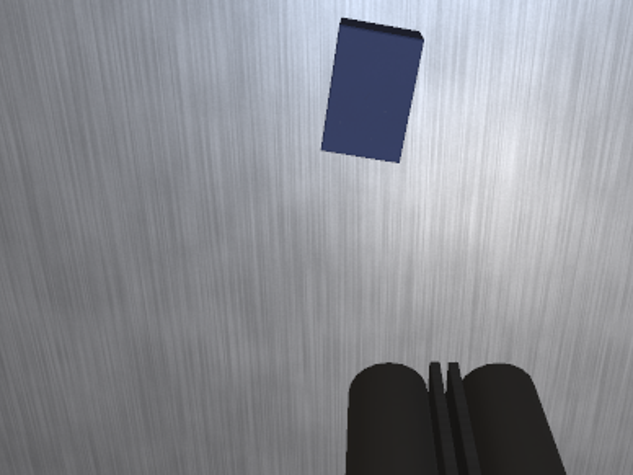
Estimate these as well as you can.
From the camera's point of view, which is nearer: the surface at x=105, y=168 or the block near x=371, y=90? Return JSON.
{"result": "block near x=371, y=90"}
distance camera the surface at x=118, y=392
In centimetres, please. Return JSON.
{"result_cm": 27.4}
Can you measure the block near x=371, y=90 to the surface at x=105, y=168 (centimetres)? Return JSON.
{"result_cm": 10.1}
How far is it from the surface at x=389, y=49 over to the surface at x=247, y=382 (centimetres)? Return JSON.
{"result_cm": 15.0}
